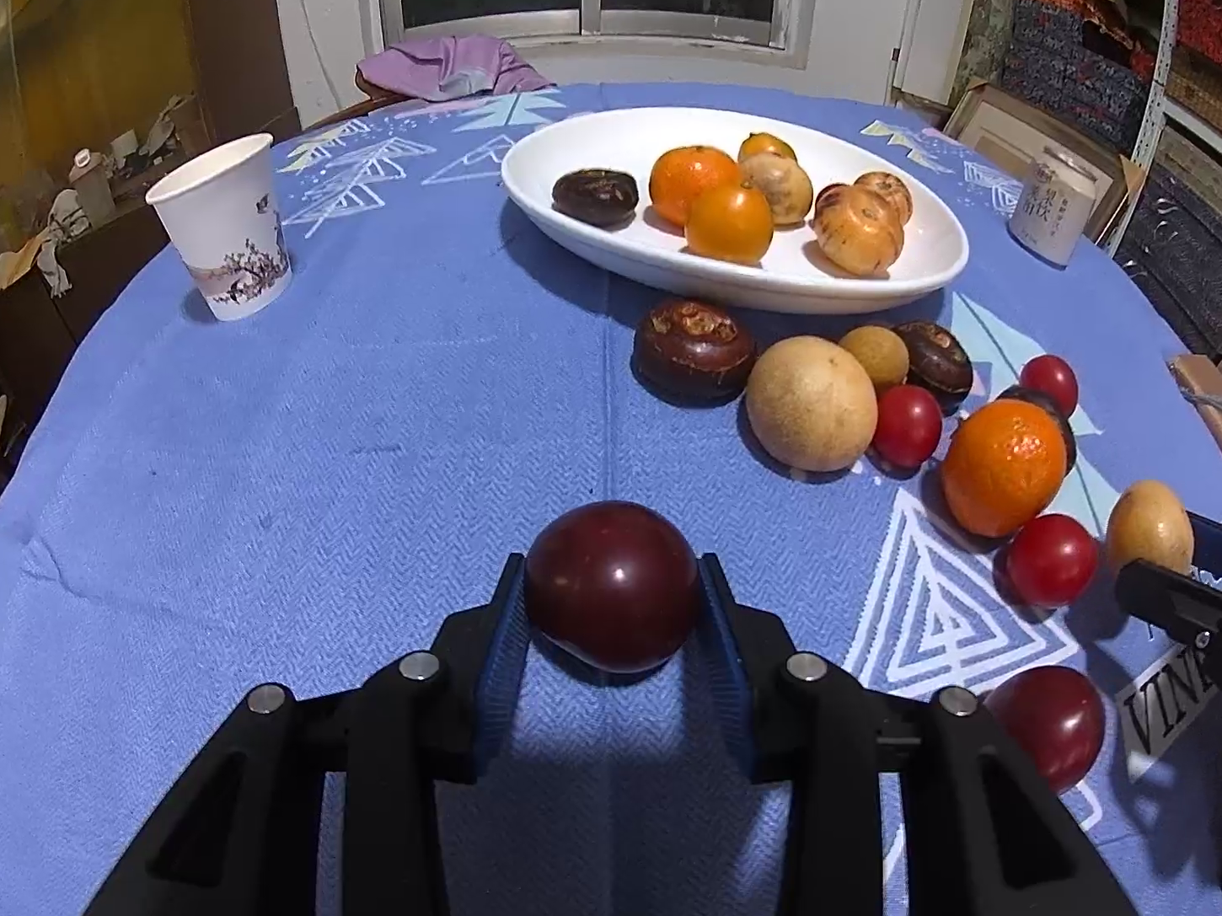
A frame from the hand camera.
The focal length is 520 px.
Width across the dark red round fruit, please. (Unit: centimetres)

3.8 centimeters.

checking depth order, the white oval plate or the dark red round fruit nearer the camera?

The dark red round fruit.

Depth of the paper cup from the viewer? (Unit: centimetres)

17.9 centimeters.

